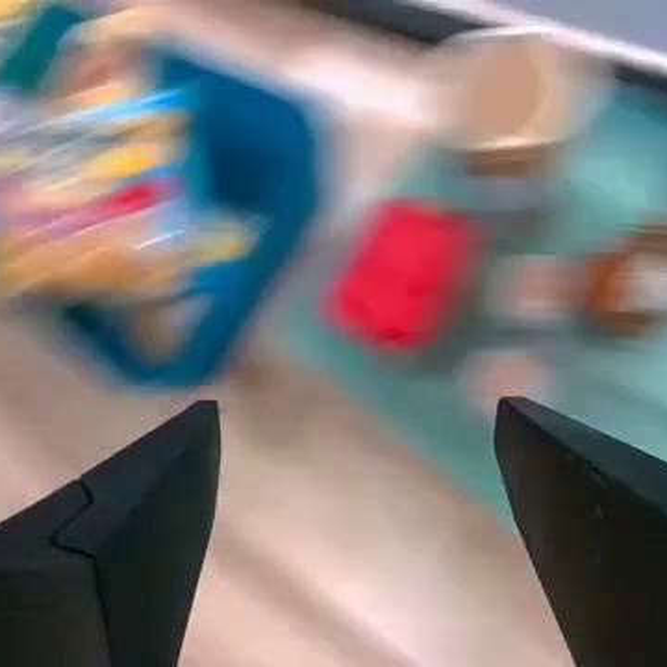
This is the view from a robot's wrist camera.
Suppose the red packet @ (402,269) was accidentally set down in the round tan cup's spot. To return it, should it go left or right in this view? left
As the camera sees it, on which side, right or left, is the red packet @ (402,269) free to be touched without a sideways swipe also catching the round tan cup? left
